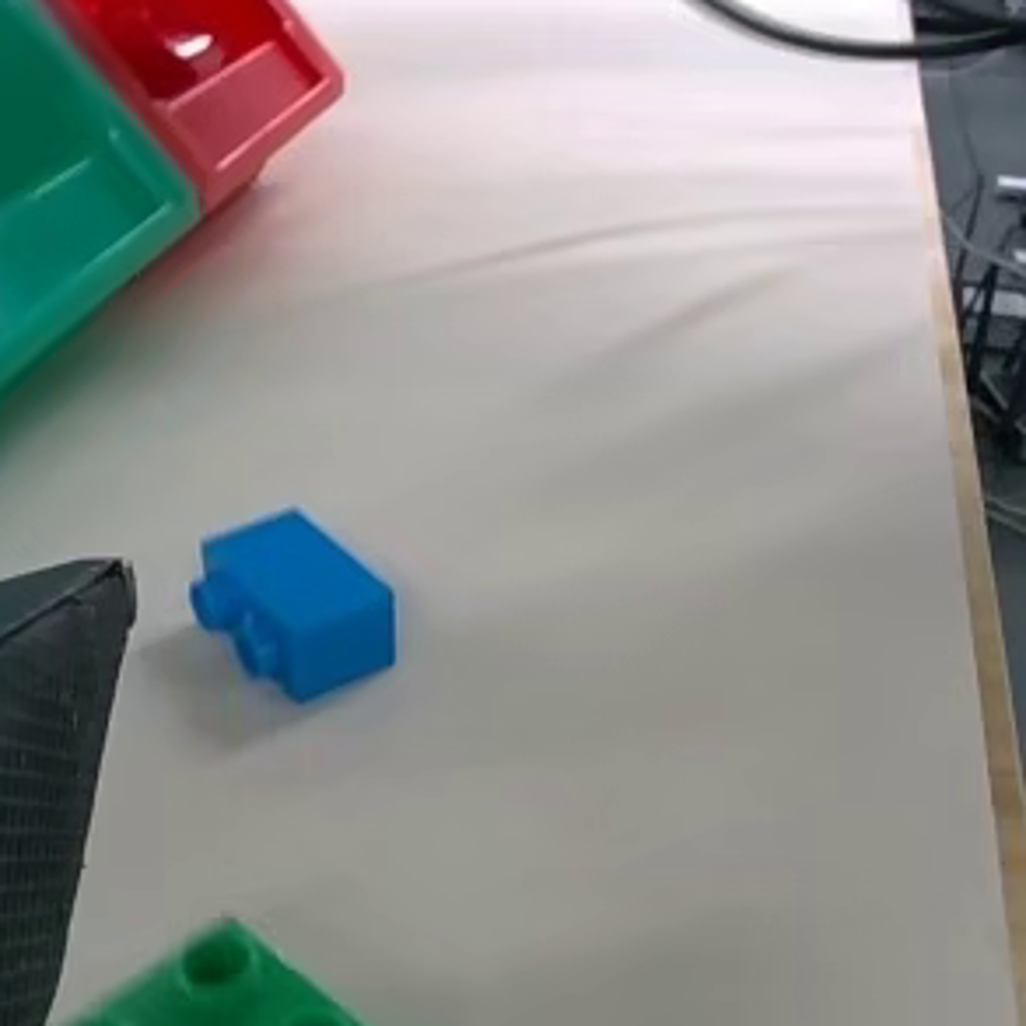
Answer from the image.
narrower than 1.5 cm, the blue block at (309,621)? No.
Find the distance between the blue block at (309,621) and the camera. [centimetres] Somewhere near 21.6 cm.
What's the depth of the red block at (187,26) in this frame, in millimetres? Depth: 431 mm.
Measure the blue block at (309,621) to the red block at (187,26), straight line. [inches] Looks like 11.2 in.
